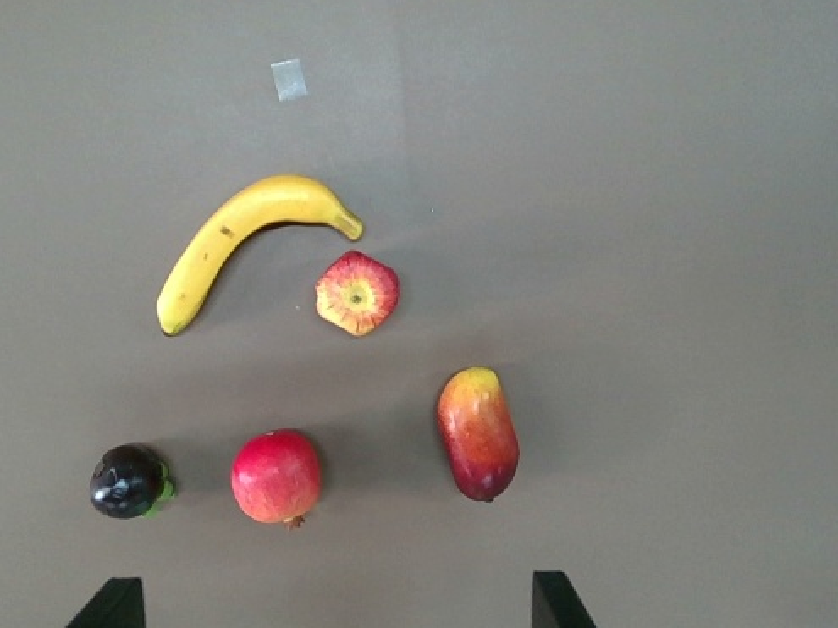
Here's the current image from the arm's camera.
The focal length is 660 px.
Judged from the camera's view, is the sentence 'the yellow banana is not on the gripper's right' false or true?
true
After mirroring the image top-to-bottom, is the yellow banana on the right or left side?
left
